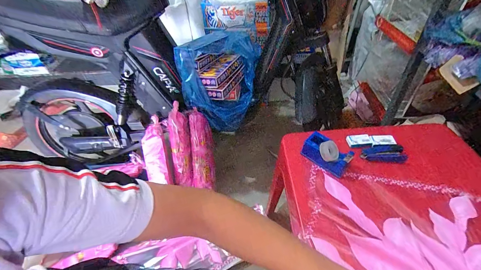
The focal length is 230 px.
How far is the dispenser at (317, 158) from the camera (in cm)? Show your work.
Opposite edges: (304, 141), (347, 166)
True span: about 11.3 cm
Span in the image = sqrt((347 - 304)^2 + (166 - 141)^2) = 50 px
Distance from the camera = focal length * true span / span in the image = 230 * 11.3 / 50 = 52.0 cm
